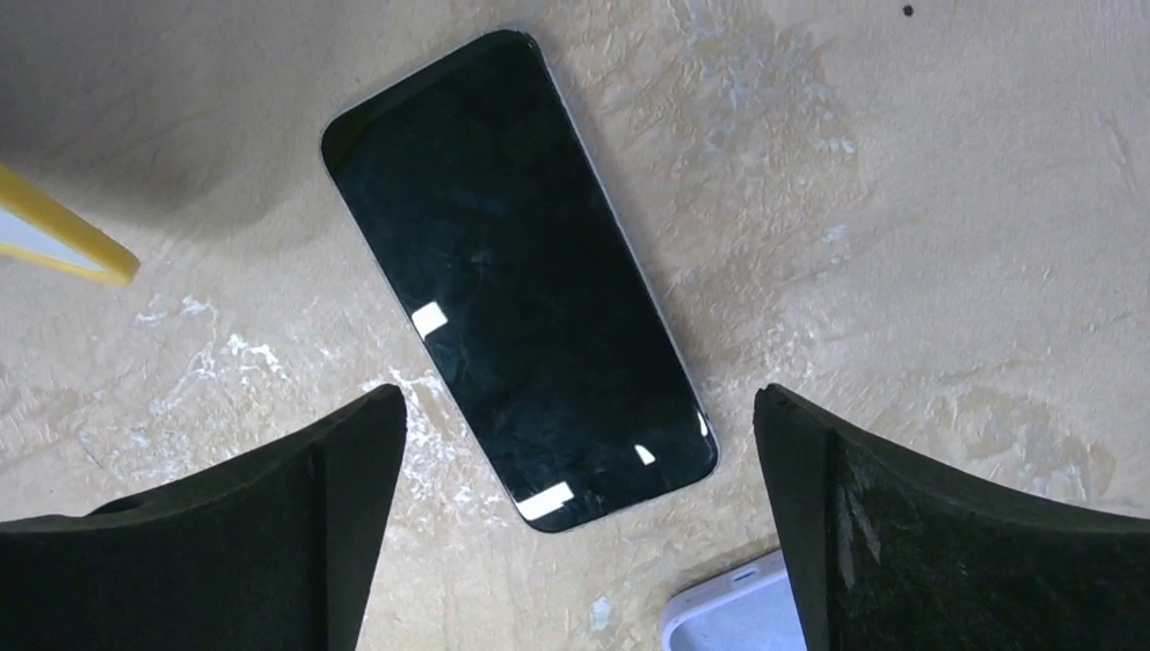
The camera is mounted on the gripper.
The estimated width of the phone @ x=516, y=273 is 7.2 centimeters.
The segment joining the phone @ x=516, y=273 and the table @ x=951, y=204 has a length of 12.8 centimeters.
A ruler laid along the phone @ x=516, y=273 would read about 14.8 centimeters.
